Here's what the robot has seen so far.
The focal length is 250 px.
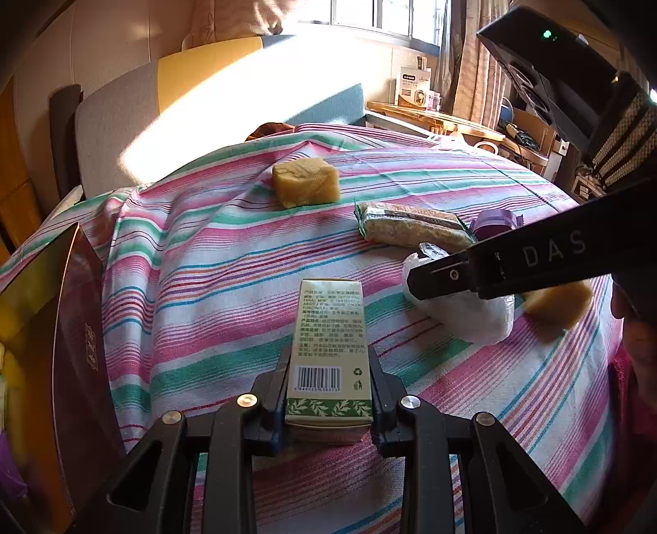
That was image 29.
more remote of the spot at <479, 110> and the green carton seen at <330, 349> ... the spot at <479, 110>
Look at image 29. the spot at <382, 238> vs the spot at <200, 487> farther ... the spot at <382, 238>
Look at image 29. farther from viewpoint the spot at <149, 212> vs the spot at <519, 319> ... the spot at <149, 212>
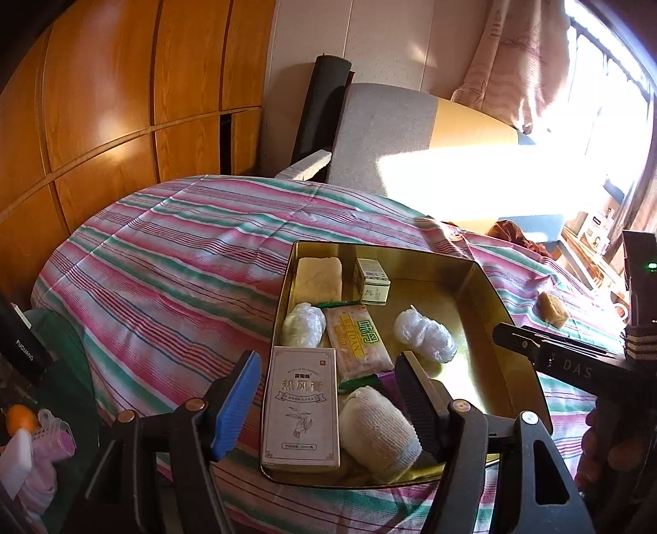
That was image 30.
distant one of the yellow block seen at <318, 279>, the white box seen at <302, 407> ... the yellow block
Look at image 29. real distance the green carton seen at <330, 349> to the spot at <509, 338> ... 13 centimetres
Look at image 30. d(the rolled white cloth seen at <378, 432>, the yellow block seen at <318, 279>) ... 18 centimetres
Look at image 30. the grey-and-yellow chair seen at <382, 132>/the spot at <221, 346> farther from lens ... the grey-and-yellow chair seen at <382, 132>
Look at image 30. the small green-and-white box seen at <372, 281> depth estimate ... 28 centimetres
